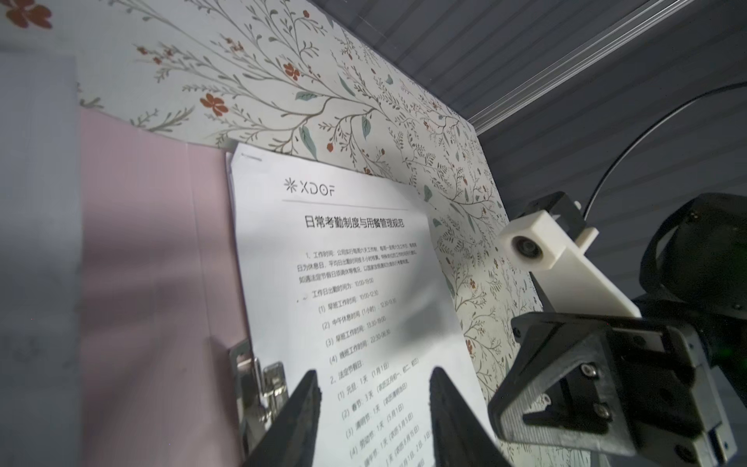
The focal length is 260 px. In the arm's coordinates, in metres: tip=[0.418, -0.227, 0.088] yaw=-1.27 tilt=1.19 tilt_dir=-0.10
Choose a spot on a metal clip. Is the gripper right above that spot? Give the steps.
Metal clip: at (260, 386)
Going straight down, the gripper lands at: (281, 393)
Offset right in the image ≈ -0.011 m
Offset up in the image ≈ 0.002 m
Image right, in the arm's axes = (cos(yaw), sin(yaw)) = (cos(-1.27), sin(-1.27)) = (0.296, -0.955)
Image up, in the arm's axes = (-sin(yaw), cos(yaw)) = (0.955, 0.296)
Move = offset right · image right + offset up · image up = -0.011 · (0.296, -0.955) + 0.002 · (0.955, 0.296) = (-0.001, 0.011) m
New position = tip + move = (0.418, -0.227) + (-0.001, 0.011) = (0.417, -0.216) m
Distance to move = √((-0.001)² + 0.011²) = 0.011 m
Lined up (within 0.02 m)? 0.011 < 0.02, so yes
